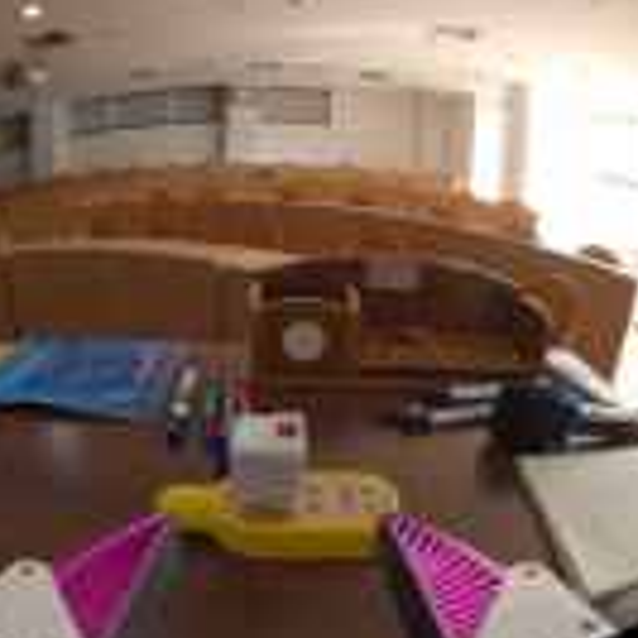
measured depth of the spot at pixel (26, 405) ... 41 cm
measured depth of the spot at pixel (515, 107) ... 464 cm
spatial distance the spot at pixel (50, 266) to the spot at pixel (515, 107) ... 555 cm
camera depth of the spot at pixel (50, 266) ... 213 cm
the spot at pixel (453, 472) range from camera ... 37 cm
